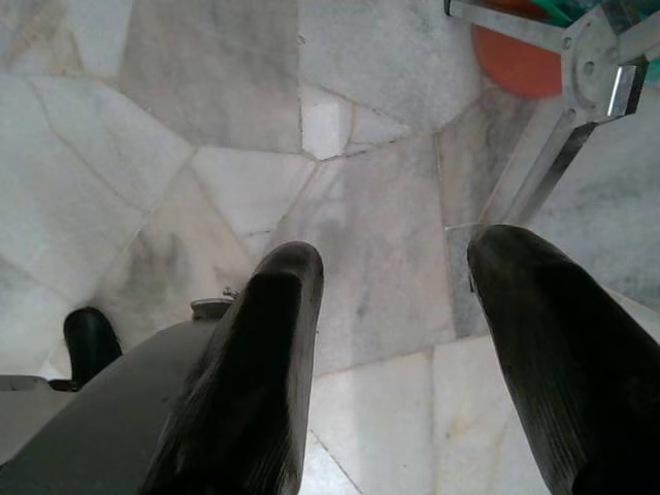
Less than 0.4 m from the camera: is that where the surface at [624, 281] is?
no
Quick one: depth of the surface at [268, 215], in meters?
0.623 m
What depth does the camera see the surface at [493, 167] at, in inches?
24.5 in
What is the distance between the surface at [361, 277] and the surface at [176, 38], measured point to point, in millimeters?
439 mm
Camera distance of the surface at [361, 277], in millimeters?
633 mm
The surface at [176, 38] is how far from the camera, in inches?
23.3 in
